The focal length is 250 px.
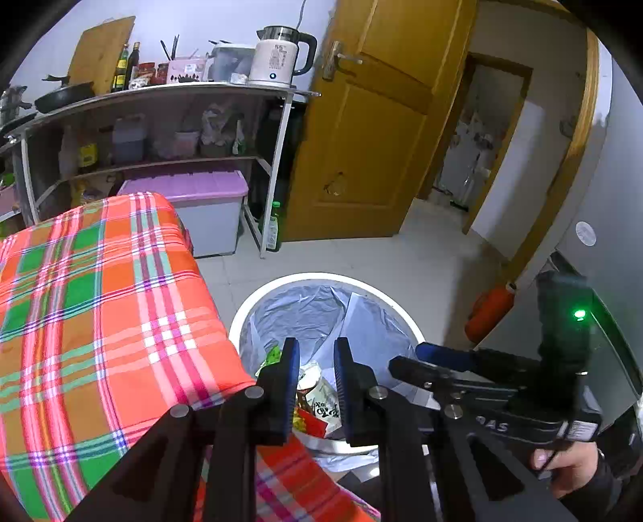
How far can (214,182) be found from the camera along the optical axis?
0.86 meters

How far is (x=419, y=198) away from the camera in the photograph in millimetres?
2570

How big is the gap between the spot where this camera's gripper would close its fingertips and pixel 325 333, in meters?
0.29

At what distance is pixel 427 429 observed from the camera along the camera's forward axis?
0.201ft

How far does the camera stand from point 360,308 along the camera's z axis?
0.37 metres

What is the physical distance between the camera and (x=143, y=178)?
0.79 metres

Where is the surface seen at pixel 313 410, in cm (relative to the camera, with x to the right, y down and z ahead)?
(-0.7, 17.9, 30.8)

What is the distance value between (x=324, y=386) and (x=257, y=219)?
1015mm

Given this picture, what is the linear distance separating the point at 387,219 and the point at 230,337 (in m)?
1.38

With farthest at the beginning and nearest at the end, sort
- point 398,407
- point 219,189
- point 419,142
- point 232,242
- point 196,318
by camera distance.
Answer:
1. point 419,142
2. point 232,242
3. point 219,189
4. point 196,318
5. point 398,407

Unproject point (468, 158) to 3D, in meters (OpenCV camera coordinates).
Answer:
(1.981, -1.618, 2.547)

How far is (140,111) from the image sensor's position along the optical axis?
67.4 cm

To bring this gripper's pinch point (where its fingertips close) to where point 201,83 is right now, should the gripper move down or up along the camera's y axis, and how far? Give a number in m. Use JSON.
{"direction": "up", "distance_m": 0.610}

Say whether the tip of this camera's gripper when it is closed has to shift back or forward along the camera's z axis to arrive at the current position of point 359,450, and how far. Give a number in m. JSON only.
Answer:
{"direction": "forward", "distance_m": 0.052}

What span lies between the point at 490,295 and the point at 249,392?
115.4 cm

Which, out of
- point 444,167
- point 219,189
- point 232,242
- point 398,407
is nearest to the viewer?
point 398,407

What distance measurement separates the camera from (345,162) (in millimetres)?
1052

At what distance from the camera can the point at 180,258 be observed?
0.25 m

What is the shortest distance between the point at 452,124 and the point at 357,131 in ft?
6.52

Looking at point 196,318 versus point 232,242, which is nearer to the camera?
point 196,318

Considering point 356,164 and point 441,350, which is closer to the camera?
point 441,350

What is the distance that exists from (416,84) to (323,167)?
0.67 m

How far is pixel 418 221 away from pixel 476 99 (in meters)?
1.95

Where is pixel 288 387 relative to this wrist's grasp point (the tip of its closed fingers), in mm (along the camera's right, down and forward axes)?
(-11, 5, -45)

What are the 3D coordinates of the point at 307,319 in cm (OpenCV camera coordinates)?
(-1.9, 6.1, 39.3)

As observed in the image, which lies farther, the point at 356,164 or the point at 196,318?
the point at 356,164

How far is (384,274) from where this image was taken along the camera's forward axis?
4.113ft
